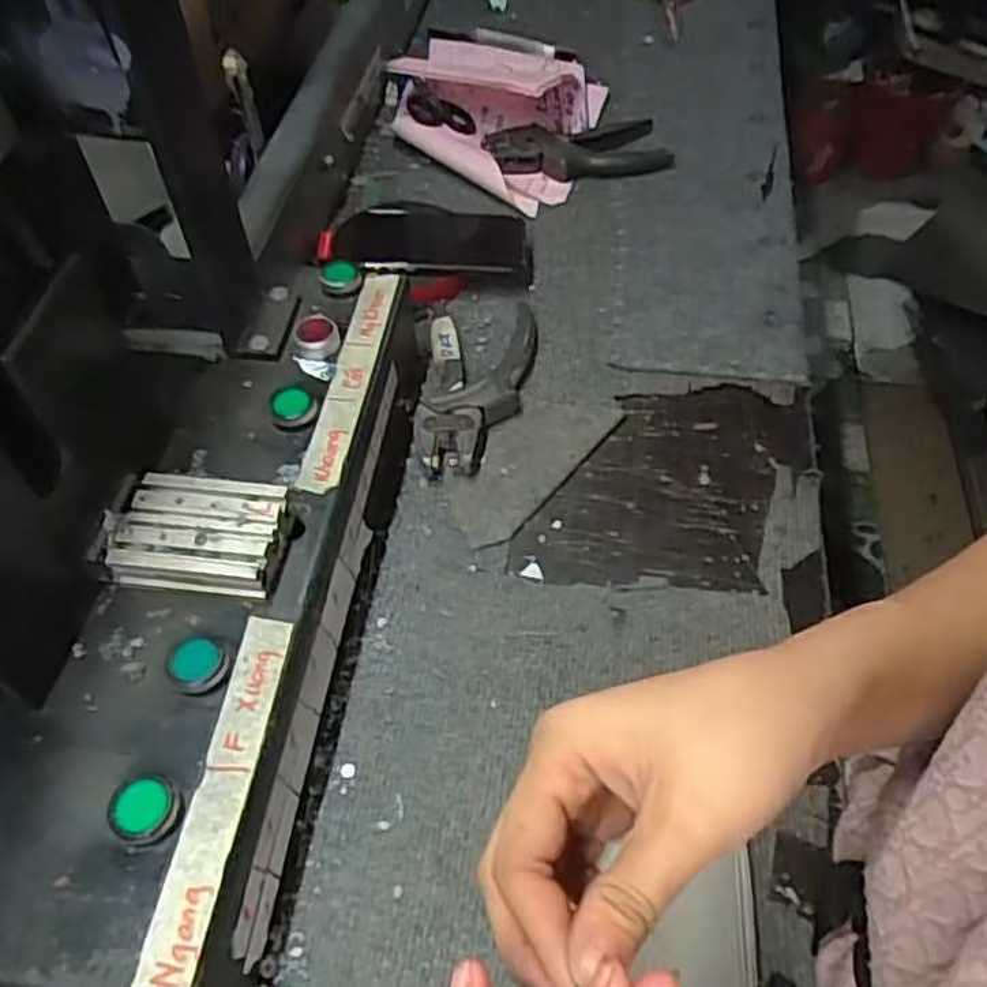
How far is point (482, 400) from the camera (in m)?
0.588
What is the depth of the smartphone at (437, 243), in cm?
67.8
